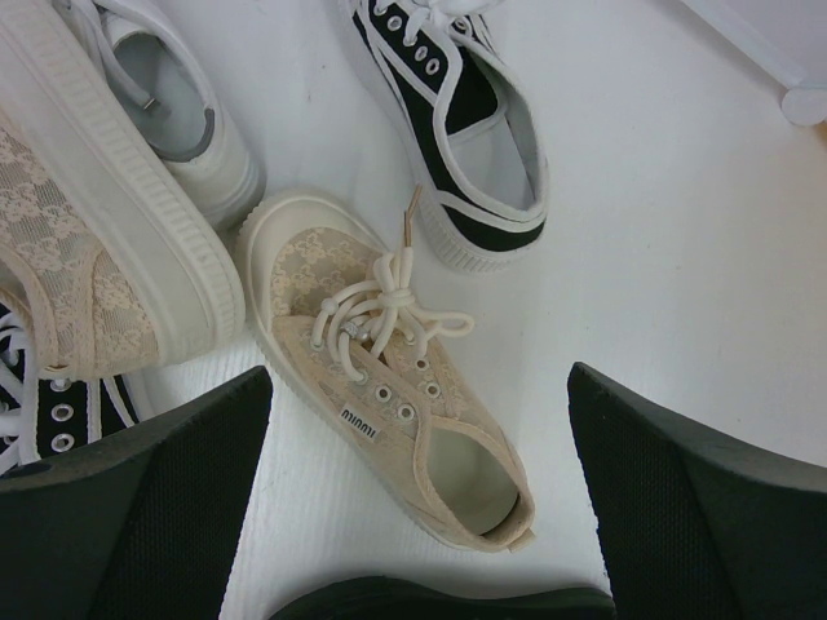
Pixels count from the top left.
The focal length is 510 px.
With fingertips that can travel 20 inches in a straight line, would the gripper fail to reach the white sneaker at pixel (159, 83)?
No.
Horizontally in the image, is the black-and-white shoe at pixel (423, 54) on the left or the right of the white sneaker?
right
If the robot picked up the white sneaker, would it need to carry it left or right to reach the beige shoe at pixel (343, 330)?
right
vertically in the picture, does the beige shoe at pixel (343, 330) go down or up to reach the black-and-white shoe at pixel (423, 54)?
up
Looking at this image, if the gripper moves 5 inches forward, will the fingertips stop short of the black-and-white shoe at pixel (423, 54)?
Yes.
